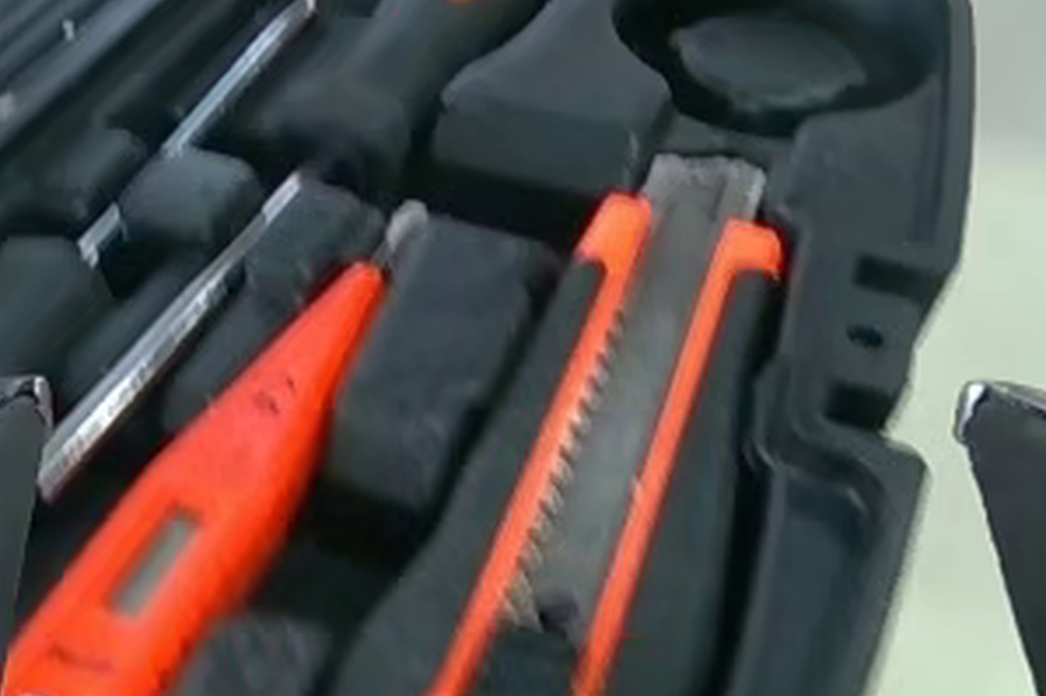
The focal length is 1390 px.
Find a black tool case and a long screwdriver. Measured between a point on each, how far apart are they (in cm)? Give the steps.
Black tool case: at (792, 47), depth ≈ 25.9 cm
Long screwdriver: at (183, 547), depth ≈ 16.7 cm
Gap across the image ≈ 12.9 cm
Depth gap = 25.9 - 16.7 = 9.2 cm
Distance = sqrt(gap across the image^2 + depth gap^2) = sqrt(12.9^2 + 9.2^2) = 15.8 cm
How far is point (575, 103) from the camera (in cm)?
23.5
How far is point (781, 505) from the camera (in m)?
0.170
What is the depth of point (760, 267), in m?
0.206
